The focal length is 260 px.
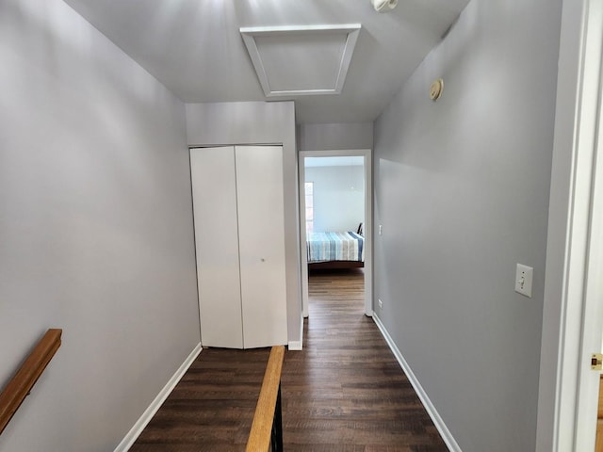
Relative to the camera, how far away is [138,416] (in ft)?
5.64

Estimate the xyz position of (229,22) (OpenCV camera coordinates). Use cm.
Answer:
(-38, -109, 140)

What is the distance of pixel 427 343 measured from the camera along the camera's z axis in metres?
1.84

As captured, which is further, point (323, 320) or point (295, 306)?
point (323, 320)

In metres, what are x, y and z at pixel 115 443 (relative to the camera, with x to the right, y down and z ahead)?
(-1.07, 1.25, 1.51)

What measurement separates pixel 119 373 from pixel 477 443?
1.98 metres

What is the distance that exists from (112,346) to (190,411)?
2.63ft

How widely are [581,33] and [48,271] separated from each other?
2.12m

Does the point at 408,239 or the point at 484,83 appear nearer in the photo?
the point at 484,83

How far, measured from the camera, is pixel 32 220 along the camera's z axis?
1.09m

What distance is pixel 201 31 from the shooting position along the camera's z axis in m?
1.46

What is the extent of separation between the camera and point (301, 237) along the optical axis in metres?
3.26

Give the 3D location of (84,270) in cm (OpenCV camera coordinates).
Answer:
(-110, 23, 133)

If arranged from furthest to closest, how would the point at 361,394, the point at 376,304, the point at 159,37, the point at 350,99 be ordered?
the point at 376,304
the point at 350,99
the point at 361,394
the point at 159,37

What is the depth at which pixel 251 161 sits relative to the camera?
2490 mm

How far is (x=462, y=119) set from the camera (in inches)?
53.9

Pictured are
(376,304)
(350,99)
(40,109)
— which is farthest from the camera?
(376,304)

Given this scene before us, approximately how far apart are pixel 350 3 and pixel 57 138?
1518 millimetres

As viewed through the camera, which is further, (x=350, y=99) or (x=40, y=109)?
(x=350, y=99)

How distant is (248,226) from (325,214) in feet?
15.8

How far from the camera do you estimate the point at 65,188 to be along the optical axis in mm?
1240

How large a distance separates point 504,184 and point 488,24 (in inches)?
28.1

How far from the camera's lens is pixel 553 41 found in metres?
0.87
